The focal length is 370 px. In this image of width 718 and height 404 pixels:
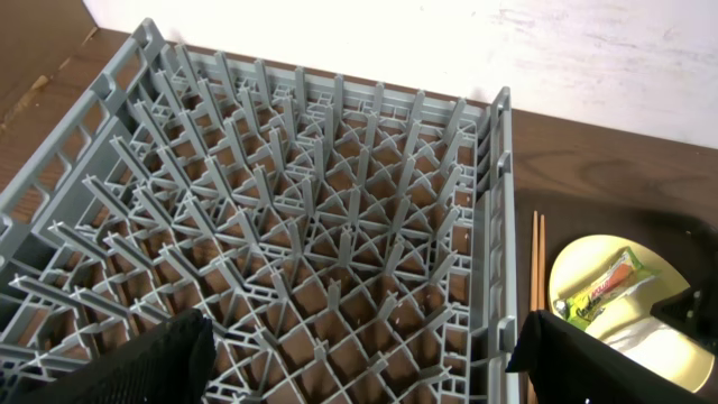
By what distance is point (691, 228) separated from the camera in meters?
0.497

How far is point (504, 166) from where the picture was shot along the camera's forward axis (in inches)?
16.51

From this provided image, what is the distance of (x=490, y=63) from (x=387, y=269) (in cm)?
34.4

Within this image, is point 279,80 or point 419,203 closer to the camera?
point 419,203

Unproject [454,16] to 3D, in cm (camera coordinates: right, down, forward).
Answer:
(12.4, -24.8, 48.1)

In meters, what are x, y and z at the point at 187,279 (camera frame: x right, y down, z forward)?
(-0.189, 0.084, 0.394)

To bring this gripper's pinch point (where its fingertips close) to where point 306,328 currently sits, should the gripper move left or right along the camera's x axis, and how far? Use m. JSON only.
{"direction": "left", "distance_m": 0.056}

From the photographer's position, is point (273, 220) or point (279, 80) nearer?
point (273, 220)

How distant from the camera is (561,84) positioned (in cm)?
53.8

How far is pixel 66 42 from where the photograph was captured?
0.563m

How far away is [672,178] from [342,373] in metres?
0.559

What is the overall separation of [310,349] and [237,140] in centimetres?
26.4

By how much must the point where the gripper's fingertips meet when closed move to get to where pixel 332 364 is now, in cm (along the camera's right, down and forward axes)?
(-2.9, 13.1, 27.5)

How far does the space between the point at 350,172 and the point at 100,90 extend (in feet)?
1.029

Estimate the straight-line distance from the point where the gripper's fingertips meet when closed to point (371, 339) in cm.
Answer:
31.0

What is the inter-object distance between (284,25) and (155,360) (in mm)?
555

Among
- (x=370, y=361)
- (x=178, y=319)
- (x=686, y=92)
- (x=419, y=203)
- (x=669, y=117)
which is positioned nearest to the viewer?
(x=178, y=319)

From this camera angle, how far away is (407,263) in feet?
1.409

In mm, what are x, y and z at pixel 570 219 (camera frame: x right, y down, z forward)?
(281, 22, 489)

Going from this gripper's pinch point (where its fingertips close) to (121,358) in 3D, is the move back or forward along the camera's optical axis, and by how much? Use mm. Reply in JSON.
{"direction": "back", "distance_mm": 30}

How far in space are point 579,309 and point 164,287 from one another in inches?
18.33

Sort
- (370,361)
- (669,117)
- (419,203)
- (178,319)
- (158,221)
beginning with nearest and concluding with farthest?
1. (178,319)
2. (370,361)
3. (158,221)
4. (419,203)
5. (669,117)

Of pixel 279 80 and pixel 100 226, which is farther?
pixel 279 80

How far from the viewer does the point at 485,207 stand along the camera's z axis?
0.438m

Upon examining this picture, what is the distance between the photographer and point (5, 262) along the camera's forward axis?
35.0 centimetres

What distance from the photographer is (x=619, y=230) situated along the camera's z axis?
0.486 metres

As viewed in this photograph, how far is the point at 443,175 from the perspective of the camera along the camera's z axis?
49.5 cm
